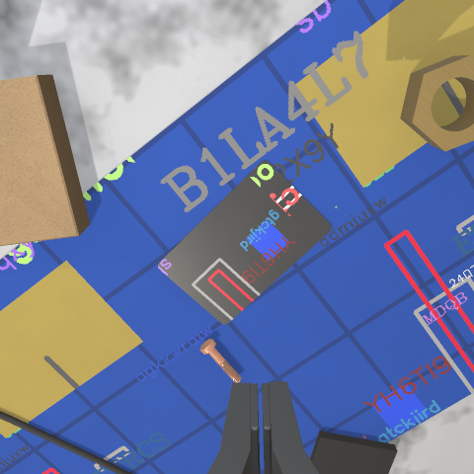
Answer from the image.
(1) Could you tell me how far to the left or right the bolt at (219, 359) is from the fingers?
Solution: Just about 0.8in left.
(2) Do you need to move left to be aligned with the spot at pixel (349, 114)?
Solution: no
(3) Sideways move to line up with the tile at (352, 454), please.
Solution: That's 2.4in right.
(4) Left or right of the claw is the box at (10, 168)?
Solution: Easy: left.
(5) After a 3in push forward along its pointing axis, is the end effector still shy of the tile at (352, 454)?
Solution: yes
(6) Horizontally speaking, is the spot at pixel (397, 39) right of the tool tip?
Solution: yes
